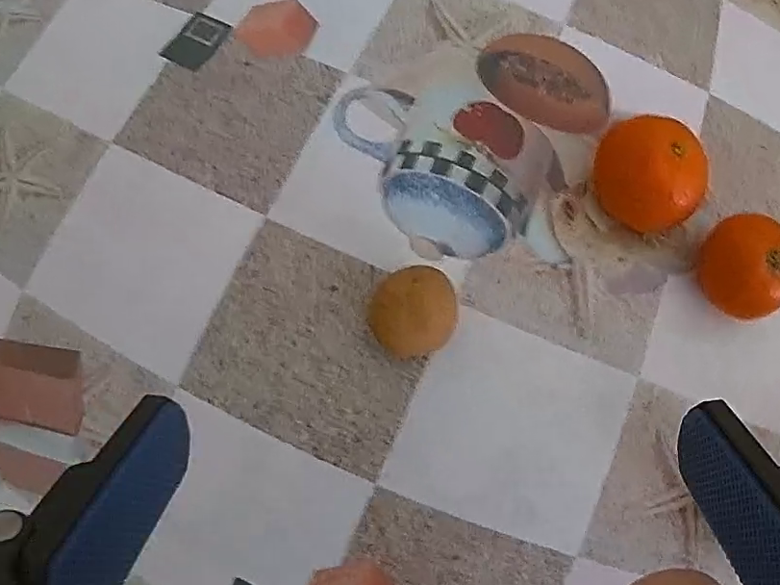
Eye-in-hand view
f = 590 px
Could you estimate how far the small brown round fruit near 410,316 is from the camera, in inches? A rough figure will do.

Roughly 6in.

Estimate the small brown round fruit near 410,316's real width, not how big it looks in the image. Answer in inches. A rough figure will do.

About 1in, judging by the image.

